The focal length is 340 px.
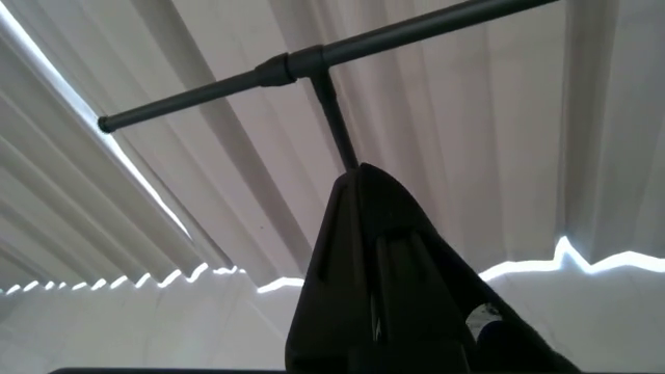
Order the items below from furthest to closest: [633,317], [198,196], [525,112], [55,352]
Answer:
[55,352] → [198,196] → [633,317] → [525,112]

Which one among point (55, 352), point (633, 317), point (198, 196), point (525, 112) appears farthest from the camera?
point (55, 352)

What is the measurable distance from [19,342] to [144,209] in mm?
1280

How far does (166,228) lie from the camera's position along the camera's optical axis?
1.660 meters

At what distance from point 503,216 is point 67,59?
4.960ft

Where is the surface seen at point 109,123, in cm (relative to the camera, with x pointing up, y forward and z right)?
(8.8, 44.5, -28.8)

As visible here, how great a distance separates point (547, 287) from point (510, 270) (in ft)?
0.410

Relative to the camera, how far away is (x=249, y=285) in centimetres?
165.0

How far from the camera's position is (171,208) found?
149.8 cm

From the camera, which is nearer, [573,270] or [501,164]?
[501,164]

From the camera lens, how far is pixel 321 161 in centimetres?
109.9

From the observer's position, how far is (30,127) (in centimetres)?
135.5

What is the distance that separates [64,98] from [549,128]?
5.328 feet

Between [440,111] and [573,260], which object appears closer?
[440,111]

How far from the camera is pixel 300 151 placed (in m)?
1.094

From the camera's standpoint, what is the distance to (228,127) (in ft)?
3.632

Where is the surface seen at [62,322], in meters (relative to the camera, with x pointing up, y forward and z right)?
(-0.768, 1.949, -1.532)

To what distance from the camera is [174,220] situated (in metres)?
1.601

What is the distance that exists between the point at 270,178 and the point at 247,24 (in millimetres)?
538

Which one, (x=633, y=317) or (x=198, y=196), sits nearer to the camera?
(x=633, y=317)

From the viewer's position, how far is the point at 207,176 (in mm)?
1265

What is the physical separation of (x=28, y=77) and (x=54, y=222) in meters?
0.841

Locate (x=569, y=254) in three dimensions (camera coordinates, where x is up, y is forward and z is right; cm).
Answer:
(-23.1, 120.6, 87.2)
